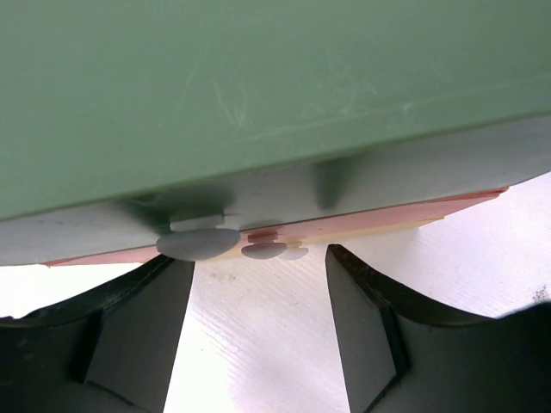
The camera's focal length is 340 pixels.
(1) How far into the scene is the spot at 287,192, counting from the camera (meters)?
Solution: 0.066
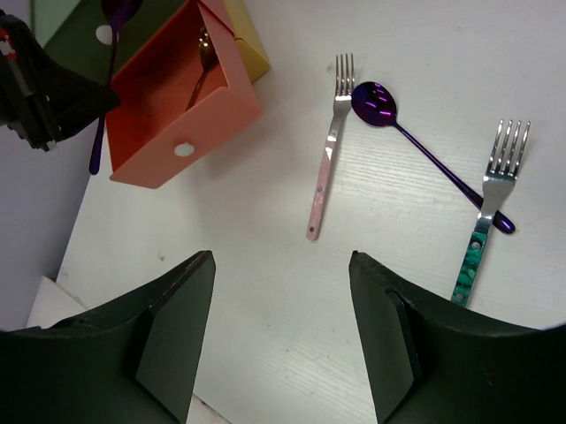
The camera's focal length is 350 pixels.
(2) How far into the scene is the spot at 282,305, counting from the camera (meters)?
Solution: 0.394
